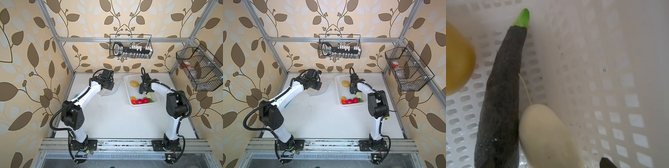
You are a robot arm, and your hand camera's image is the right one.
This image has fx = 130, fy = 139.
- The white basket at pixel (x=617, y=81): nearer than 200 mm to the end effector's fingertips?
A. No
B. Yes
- B
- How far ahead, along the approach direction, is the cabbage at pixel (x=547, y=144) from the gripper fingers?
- 12 mm
